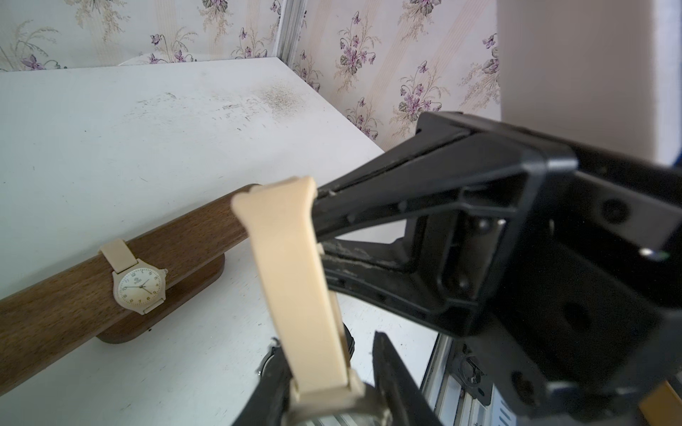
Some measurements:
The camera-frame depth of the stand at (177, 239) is 220 mm.
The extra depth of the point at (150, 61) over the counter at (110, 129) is 147 mm.
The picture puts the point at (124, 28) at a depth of 440 mm.
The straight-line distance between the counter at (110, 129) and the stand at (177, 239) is 270 mm.
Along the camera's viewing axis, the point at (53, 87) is 357 mm out.
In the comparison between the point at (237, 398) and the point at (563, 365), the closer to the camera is the point at (563, 365).
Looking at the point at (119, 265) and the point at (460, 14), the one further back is the point at (460, 14).
